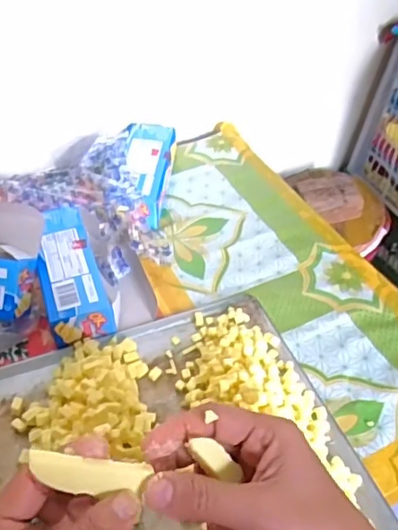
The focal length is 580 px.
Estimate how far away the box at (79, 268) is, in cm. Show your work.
Edge pixels: (53, 209), (87, 337)
Real span ~ 15.1 cm
Span in the image = sqrt((87 - 53)**2 + (337 - 209)**2) = 132 px
Distance = focal length * real span / span in the image = 580 * 15.1 / 132 = 66.3 cm
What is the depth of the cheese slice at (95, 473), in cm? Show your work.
Edge pixels: (20, 459), (152, 475)
Real span ~ 6.8 cm
Span in the image = sqrt((152 - 20)**2 + (475 - 459)**2) = 133 px
Distance = focal length * real span / span in the image = 580 * 6.8 / 133 = 29.7 cm
